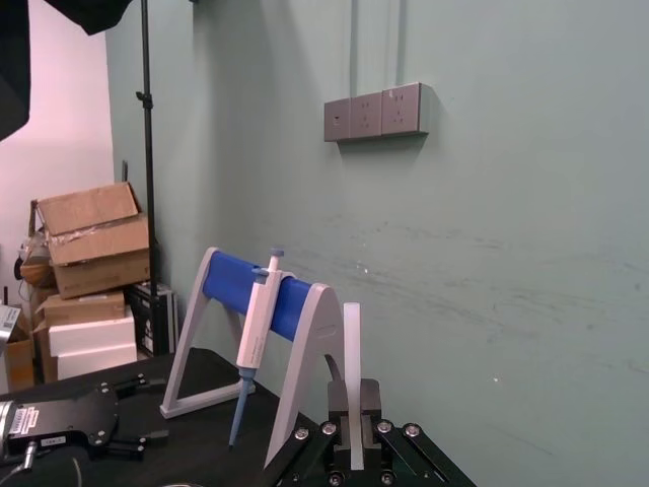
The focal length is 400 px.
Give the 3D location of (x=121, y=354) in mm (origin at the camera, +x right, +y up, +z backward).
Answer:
(-862, -435, -1650)

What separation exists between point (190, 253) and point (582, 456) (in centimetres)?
140.7

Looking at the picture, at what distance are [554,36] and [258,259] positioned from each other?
0.910 m

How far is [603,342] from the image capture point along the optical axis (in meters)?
0.567

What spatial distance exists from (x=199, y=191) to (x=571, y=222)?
125.1 centimetres

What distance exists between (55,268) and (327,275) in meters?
1.278

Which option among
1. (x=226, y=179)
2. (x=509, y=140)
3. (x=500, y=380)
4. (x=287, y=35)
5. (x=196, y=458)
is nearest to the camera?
(x=196, y=458)

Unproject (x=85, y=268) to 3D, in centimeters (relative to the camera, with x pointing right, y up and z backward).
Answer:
(-101.7, -7.7, -166.0)

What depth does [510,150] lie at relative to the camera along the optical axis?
64.1 centimetres

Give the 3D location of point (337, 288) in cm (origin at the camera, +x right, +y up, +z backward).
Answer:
(2.1, -9.4, -96.9)

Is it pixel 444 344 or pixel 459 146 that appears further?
pixel 444 344

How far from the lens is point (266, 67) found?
110.6 centimetres

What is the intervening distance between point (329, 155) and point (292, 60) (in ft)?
0.939

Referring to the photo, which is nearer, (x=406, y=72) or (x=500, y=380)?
(x=500, y=380)

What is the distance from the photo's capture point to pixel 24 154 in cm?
211.1

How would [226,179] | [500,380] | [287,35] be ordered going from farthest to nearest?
[226,179] → [287,35] → [500,380]

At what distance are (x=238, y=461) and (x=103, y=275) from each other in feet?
4.733

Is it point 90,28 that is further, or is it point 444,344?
point 90,28

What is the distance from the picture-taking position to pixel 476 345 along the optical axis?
71.2 centimetres

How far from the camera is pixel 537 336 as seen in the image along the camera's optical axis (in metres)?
0.633

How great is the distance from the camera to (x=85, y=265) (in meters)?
1.657

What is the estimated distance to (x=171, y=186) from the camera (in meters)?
1.678

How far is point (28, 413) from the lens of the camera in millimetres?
416
